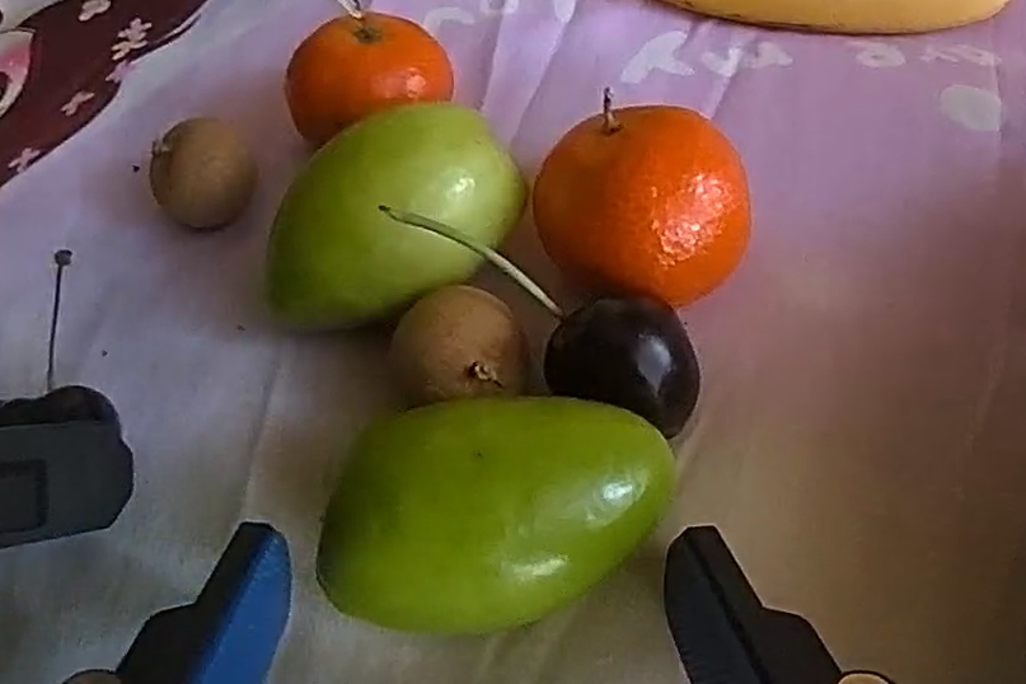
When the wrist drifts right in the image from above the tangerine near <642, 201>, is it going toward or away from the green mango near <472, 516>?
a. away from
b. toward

a. away from

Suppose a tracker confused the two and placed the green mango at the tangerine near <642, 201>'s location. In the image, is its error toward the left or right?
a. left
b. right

b. right

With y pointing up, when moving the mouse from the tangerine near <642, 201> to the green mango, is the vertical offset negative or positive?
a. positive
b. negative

b. negative

